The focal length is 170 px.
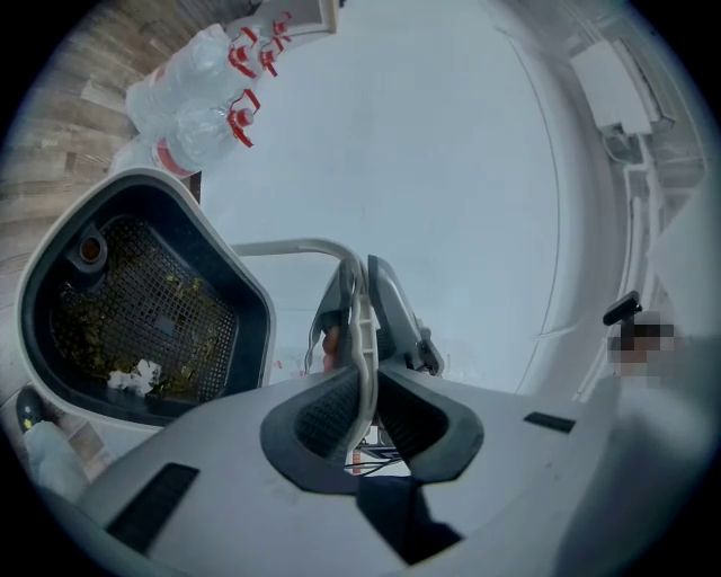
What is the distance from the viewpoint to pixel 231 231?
630 millimetres

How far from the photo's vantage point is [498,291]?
741 millimetres

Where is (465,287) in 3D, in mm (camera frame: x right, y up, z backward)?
(492, -2, -727)

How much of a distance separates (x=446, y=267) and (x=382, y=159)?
1.761 feet

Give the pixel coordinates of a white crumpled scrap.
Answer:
(133,378)

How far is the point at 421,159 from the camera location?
0.602 metres

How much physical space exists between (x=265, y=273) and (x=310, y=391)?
28.02 inches

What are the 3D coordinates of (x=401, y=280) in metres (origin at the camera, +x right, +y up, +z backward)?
(0.171, 0.032, -0.708)

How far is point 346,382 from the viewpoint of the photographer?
91mm

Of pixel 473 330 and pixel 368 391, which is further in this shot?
pixel 473 330

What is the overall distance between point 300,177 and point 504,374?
5.164 feet

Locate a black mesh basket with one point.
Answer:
(148, 321)

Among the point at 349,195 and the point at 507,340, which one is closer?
the point at 349,195

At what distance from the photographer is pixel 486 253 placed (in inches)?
27.54

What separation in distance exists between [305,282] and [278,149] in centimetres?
59.2

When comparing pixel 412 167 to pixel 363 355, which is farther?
pixel 412 167

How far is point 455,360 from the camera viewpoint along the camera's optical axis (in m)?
0.763

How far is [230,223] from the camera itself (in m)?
0.622

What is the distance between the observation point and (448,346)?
0.751 m
